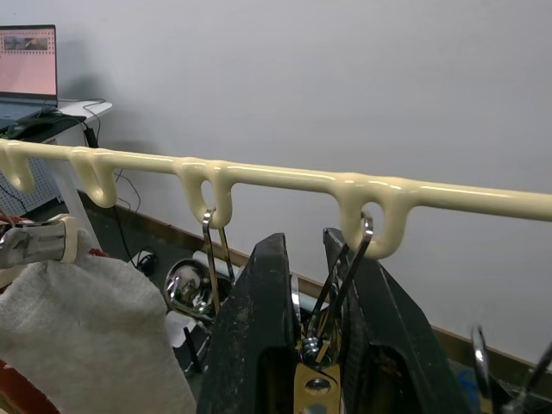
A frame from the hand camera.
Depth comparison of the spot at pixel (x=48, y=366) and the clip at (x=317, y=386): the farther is the spot at pixel (x=48, y=366).
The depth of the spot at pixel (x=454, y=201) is seven centimetres.
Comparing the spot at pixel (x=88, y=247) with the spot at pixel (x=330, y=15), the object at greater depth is the spot at pixel (x=330, y=15).
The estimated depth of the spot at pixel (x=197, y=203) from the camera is ten centimetres.
